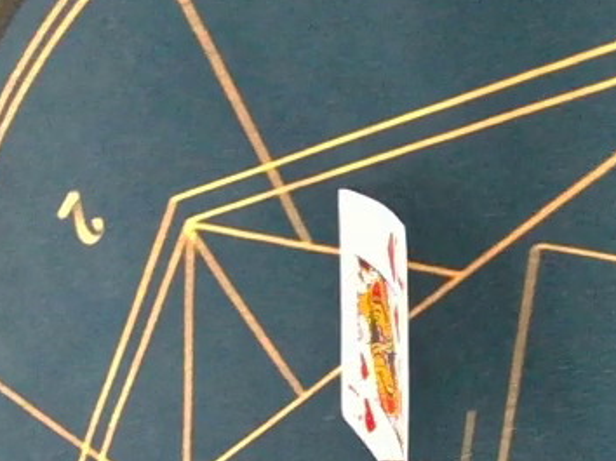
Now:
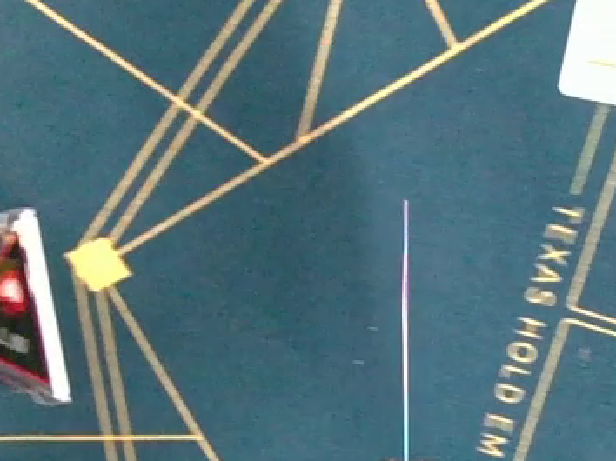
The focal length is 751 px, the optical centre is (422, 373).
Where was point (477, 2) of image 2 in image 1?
[314, 348]
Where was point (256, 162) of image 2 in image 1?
out of view
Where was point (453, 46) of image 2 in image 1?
[300, 393]
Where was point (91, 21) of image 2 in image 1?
[11, 379]
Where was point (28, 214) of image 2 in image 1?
out of view
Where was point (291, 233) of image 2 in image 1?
out of view
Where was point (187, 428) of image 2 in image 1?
out of view
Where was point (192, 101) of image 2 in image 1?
[96, 447]
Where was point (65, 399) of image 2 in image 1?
out of view
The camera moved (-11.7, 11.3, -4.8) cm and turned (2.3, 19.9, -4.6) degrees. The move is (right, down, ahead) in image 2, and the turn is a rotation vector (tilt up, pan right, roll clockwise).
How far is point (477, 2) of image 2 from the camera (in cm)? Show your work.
In image 1: (314, 348)
Lens distortion: small
With the camera's turn undone = (314, 348) rotated by (-2.3, -19.9, 4.6) degrees = (23, 356)
Parallax in x = 23 − 477 = -454 px
Pixels from centre = 23 − 422 = -399 px
Depth = (focal length × move right − pixels from centre × move ahead) ÷ parallax = (751 × (-11.7) − (-399) × (-4.8)) ÷ (-454) = (-8786.7 − 1915.2) ÷ (-454) = -10701.9 ÷ (-454) = 23.6 cm
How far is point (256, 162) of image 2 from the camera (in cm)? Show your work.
In image 1: out of view, so can't triangulate
Depth ≈ 25.1 cm
